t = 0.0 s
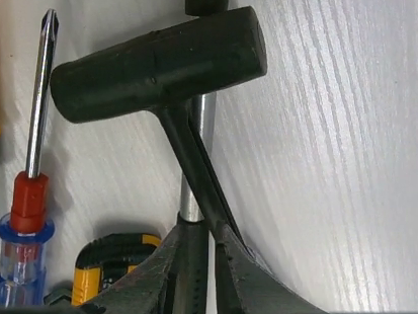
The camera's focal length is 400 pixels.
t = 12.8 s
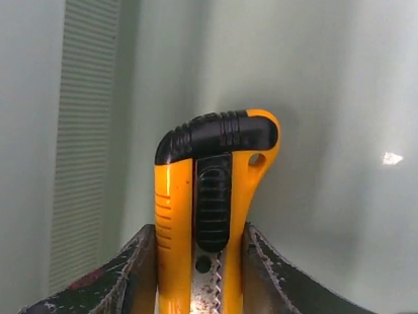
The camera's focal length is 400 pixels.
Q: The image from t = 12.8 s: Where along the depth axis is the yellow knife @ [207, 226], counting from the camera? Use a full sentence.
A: Along the camera's viewing axis, the yellow knife @ [207, 226] is 12.5 centimeters out.
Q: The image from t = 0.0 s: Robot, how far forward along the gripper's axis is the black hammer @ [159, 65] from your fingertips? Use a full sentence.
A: The black hammer @ [159, 65] lies ahead of the gripper tips, along the gripper axis, by 2.7 centimeters.
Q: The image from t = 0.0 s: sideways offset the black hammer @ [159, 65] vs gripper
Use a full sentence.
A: Centering the tool tip on the black hammer @ [159, 65] calls for a sideways translation of 1.3 centimeters left.
